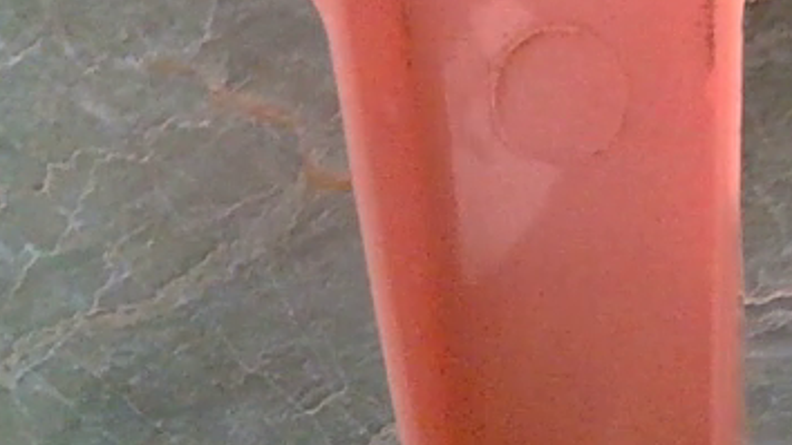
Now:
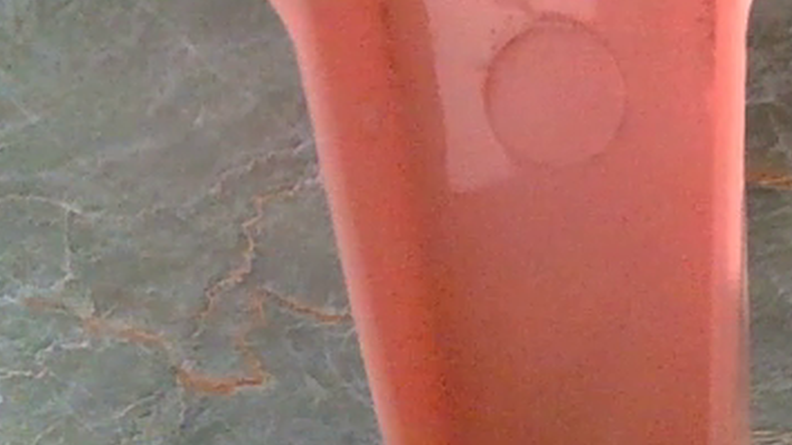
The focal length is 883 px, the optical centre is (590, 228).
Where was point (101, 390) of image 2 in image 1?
[212, 181]
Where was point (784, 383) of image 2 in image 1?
out of view
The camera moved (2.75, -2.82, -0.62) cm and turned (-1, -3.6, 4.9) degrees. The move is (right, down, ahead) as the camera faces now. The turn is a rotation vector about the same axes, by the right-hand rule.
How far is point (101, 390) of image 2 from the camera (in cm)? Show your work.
Same point in image 1: (212, 181)
Lens distortion: small
Corrected for the turn = (212, 181) rotated by (1, 3.6, -4.9) degrees = (273, 196)
Shift in y = 196 - 390 = -194 px
Pixels from centre = 196 - 228 = -32 px
Depth = (focal length * move down - pixels from centre * move ahead) / shift = (883 * (-2.82) - (-32) * (-0.62)) / (-194) = (-2490.06 - 19.84) / (-194) = -2509.9 / (-194) = 12.9 cm
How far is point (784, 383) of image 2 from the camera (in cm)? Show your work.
Same point in image 1: out of view, so can't triangulate
Estimated depth ≈ 11.2 cm
